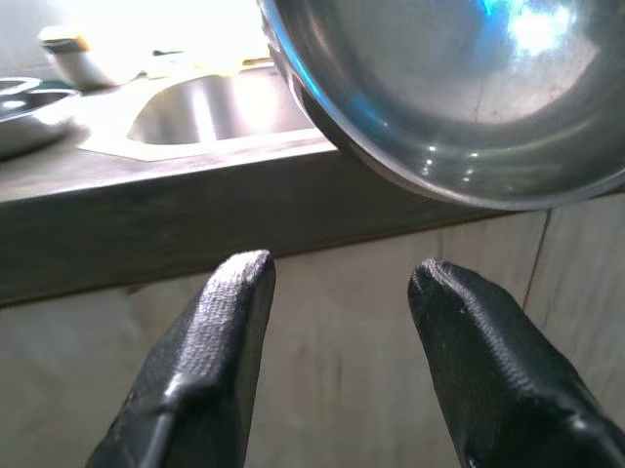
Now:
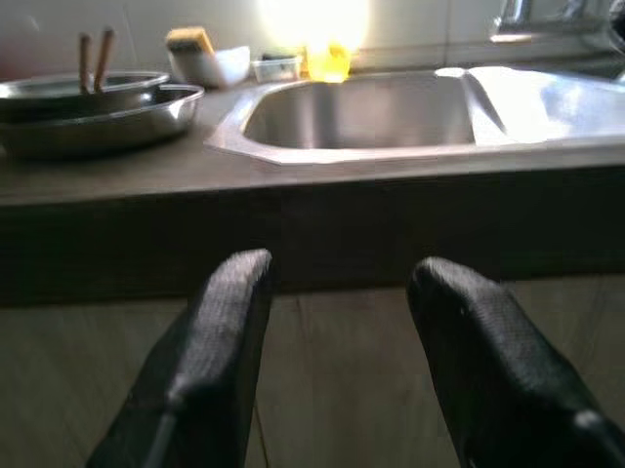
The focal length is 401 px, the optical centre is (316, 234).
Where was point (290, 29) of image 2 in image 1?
[178, 23]
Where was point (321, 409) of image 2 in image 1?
hidden
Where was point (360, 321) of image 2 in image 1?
hidden
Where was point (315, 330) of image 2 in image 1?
hidden
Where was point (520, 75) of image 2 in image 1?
hidden
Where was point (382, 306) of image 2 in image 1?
hidden
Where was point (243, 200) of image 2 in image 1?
[107, 196]
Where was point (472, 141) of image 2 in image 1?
hidden
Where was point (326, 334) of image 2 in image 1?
hidden
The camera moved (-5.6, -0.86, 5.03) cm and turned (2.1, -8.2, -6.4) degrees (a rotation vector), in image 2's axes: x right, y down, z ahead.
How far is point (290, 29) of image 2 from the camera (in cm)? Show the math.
Match in image 1: (178, 23)
Lens distortion: small
With the camera's turn undone = (178, 23) rotated by (-2.1, 8.2, 6.4) degrees = (263, 38)
Shift in x = 263 − 290 = -27 px
Pixels from centre = 263 − 316 = -53 px
Depth = (focal length × move right − pixels from centre × move ahead) ÷ shift = (401 × (-5.6) − (-53) × 5.03) ÷ (-27) = (-2245.6 − (-266.59)) ÷ (-27) = -1979.01 ÷ (-27) = 73.3 cm
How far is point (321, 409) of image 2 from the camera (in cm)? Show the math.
Match in image 1: hidden, so can't triangulate
Estimated depth ≈ 37.9 cm
